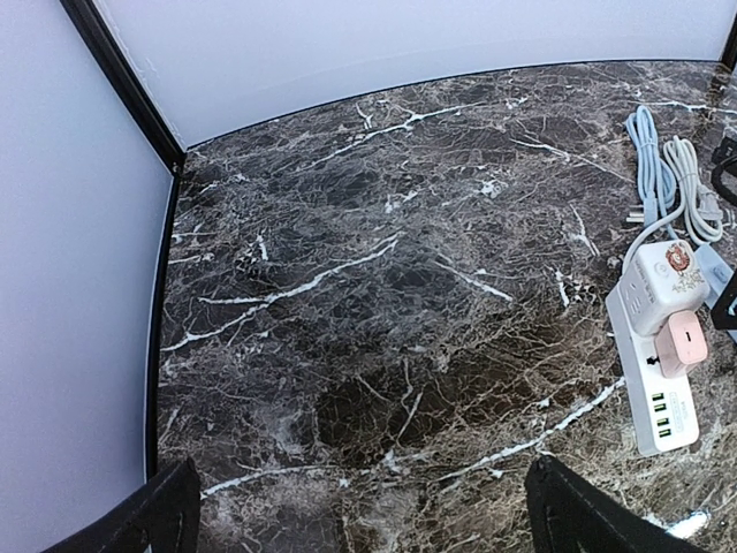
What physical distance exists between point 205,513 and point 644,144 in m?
0.632

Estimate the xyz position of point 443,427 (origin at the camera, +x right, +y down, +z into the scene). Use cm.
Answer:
(7.0, 12.3, 30.5)

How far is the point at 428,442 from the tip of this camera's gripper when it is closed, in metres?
0.230

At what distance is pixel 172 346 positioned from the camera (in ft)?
1.286

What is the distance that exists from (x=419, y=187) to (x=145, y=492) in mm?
418

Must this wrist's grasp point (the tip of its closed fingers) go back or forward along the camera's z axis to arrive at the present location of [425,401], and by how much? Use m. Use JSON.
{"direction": "forward", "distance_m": 0.227}

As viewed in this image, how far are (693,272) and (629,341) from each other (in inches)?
3.24

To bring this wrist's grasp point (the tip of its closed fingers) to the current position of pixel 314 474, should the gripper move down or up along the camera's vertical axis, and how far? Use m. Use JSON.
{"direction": "down", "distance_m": 0.110}

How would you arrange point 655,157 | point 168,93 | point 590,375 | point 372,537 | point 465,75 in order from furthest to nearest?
1. point 465,75
2. point 168,93
3. point 655,157
4. point 590,375
5. point 372,537

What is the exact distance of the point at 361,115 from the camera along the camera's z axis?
0.532m

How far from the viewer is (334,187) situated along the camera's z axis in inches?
18.32

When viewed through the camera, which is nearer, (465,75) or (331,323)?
(331,323)

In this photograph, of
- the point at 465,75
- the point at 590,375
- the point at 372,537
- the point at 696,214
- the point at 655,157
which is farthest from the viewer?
the point at 465,75

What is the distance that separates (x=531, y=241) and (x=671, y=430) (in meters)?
0.230

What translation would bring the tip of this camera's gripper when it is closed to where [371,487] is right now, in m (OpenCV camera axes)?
(0.008, 0.116, 0.197)

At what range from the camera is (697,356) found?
0.217 m

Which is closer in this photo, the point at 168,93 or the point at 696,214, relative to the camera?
the point at 696,214

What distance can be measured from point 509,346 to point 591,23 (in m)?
0.583

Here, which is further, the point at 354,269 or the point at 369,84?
the point at 369,84

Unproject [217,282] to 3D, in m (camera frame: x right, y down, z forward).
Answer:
(-0.159, 0.006, 0.424)

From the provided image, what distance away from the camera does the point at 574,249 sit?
1.196 feet

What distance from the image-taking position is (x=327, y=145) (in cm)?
51.0

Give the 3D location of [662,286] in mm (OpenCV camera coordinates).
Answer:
(227, 6, 234)

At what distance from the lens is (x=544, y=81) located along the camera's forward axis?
0.516 meters

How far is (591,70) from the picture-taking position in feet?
1.709

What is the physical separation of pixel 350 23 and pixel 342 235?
0.323m

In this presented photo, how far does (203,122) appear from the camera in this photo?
579 mm
